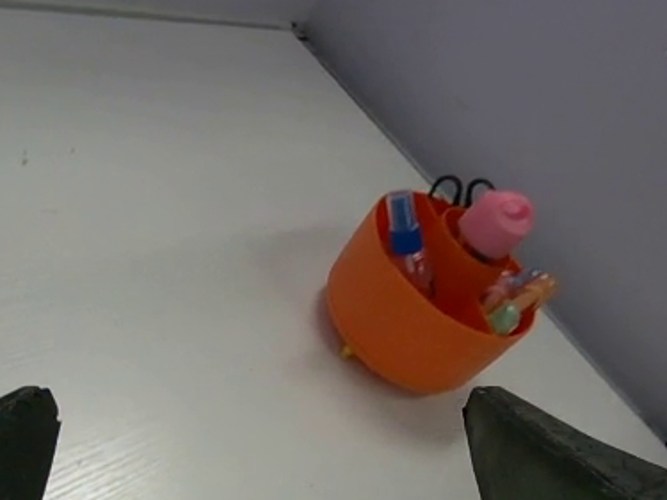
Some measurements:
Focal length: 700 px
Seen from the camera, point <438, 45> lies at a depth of 86.6 cm.
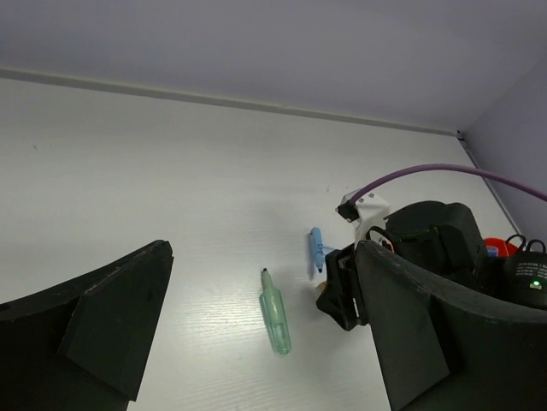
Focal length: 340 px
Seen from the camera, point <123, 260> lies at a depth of 11.5 cm.
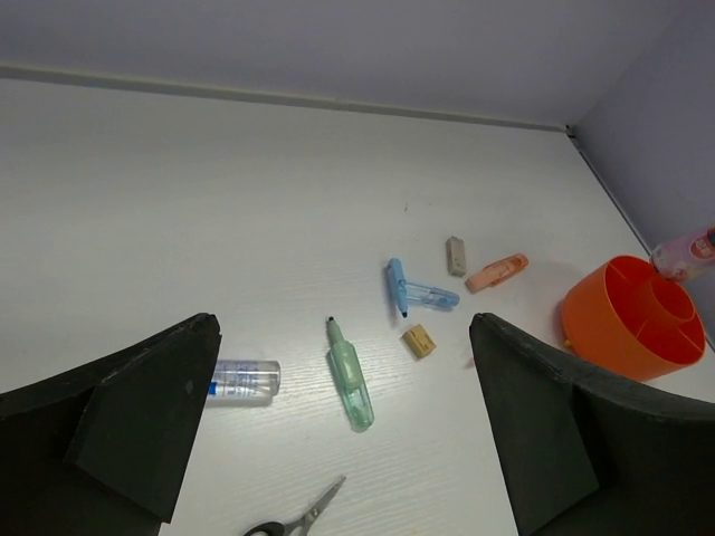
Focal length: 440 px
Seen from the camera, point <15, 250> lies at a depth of 38.8 cm.
